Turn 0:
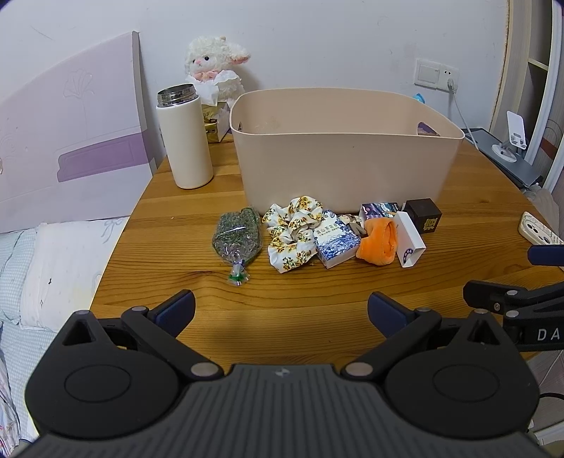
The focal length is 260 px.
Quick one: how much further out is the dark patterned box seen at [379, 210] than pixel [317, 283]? 42 millimeters
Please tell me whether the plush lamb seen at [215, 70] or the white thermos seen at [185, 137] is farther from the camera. the plush lamb
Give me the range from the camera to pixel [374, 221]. 268 millimeters
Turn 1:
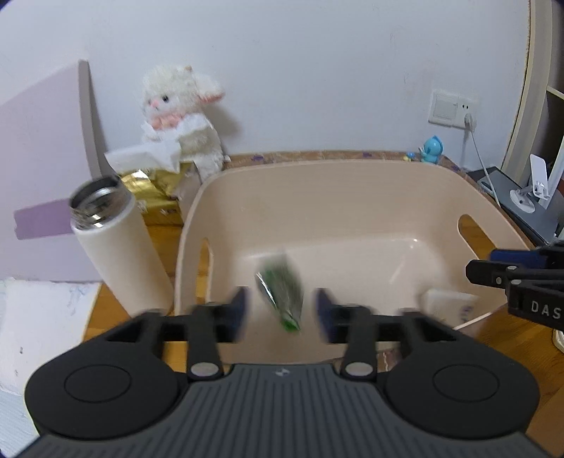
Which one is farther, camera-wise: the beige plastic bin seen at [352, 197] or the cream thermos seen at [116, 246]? the beige plastic bin
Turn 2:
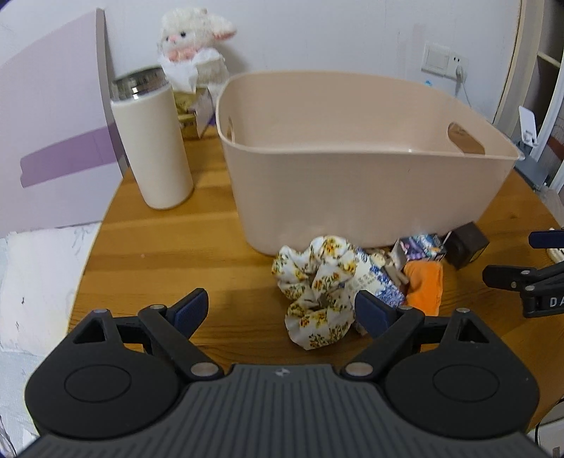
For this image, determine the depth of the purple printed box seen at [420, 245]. 220 millimeters
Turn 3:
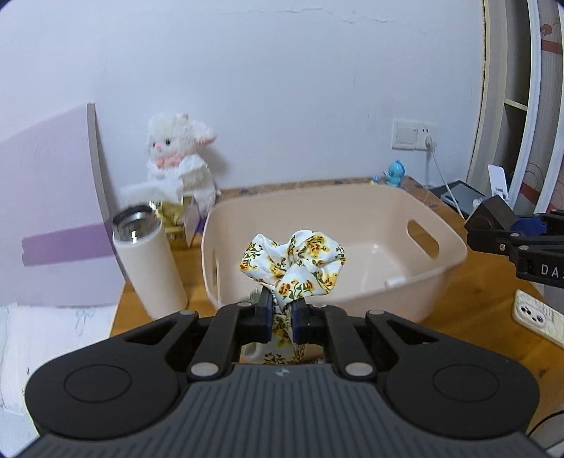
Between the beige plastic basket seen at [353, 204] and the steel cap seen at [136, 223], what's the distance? 309 millimeters
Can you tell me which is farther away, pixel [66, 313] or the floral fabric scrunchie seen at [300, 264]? pixel [66, 313]
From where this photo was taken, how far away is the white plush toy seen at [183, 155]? 494 millimeters
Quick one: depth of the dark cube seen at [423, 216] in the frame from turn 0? 281 millimeters
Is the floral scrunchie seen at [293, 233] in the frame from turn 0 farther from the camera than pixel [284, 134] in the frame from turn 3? no
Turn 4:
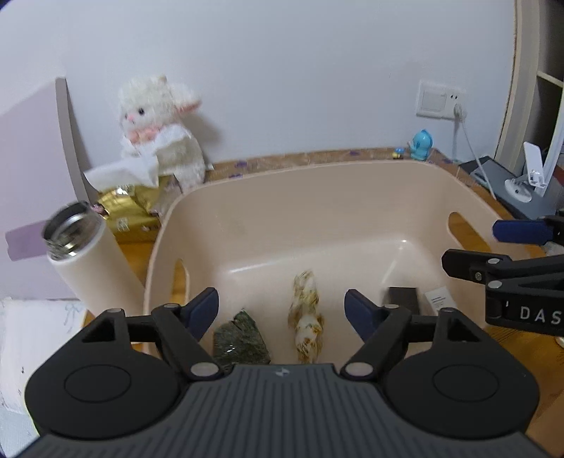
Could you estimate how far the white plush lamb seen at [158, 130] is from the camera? 376 millimeters
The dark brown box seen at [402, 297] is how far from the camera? 234 millimeters
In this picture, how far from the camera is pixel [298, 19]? 379 millimeters
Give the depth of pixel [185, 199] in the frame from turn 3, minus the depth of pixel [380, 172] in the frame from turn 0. 200 millimeters
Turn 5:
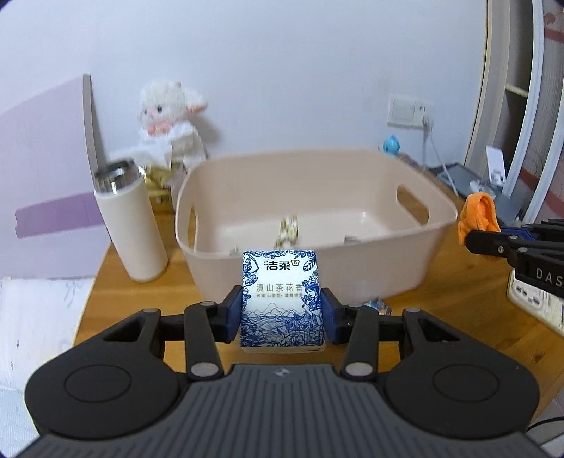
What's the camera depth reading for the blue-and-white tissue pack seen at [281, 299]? 137 millimeters
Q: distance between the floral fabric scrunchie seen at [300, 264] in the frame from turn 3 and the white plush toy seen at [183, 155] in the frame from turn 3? 445 millimeters
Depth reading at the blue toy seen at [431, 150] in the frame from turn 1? 519 millimeters
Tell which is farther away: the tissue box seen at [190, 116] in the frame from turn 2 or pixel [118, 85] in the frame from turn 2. the tissue box seen at [190, 116] in the frame from turn 2
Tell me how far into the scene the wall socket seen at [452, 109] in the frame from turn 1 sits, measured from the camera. 524 millimeters
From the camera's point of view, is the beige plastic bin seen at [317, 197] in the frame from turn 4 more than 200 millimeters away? yes
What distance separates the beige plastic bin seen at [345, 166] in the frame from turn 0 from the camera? 267 millimeters
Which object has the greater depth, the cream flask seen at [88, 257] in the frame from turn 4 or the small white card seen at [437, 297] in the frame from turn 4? the small white card
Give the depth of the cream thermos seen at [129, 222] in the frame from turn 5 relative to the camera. 263 millimeters
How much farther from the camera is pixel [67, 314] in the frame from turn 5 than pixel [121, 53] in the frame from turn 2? 86 millimeters
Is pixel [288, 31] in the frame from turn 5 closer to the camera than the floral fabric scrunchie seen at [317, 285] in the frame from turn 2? no
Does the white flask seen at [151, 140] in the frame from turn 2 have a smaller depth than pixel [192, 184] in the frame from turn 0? yes
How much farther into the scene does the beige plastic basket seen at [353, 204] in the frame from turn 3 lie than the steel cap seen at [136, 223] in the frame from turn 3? 149 millimeters
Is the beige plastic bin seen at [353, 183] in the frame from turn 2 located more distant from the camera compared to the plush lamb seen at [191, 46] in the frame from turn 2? no
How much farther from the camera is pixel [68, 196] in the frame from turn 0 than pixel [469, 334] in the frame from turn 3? 385 millimeters
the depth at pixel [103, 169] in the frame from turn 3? 555 millimeters
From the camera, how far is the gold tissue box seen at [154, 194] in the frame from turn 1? 359 millimeters
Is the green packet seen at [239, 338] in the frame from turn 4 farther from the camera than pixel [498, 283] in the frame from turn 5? no
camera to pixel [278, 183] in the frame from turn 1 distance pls 277 millimeters
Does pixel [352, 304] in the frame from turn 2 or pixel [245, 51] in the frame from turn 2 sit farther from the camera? pixel [245, 51] in the frame from turn 2
